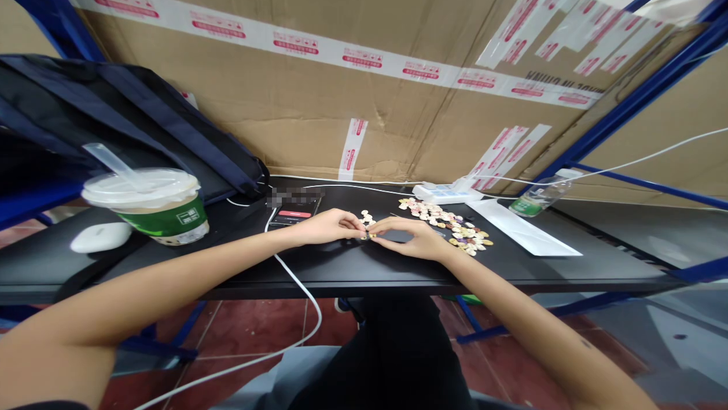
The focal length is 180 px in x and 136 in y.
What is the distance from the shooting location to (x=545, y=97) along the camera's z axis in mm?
473

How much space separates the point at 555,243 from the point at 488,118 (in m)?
0.418

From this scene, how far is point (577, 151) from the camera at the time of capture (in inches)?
23.46

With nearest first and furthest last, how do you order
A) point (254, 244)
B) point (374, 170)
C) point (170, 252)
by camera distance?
point (254, 244) → point (170, 252) → point (374, 170)

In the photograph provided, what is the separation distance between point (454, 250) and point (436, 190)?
289 mm

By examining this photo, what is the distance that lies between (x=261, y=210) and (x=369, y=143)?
0.362 meters

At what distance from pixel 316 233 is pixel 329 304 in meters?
0.949

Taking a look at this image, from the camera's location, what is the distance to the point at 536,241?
17.20 inches

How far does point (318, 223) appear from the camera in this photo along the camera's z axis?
0.257 metres

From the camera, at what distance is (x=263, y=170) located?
0.450 metres

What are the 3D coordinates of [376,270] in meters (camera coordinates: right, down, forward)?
(0.020, 0.145, 0.314)

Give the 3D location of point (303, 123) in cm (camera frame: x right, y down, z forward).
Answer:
(-15.3, -27.0, 44.6)

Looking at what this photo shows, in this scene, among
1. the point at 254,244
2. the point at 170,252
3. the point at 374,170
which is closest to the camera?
the point at 254,244

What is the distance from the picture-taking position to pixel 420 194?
0.542m

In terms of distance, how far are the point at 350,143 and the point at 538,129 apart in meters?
0.515

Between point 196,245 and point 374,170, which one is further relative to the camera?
point 374,170

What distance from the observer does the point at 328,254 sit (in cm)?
31.4

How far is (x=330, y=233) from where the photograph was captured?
0.258 metres

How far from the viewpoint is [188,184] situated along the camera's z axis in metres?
0.222

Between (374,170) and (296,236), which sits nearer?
(296,236)

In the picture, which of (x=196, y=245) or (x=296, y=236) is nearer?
(x=296, y=236)

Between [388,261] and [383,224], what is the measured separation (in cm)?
8.6

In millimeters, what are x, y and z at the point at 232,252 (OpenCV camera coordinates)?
(-153, 72, 202)
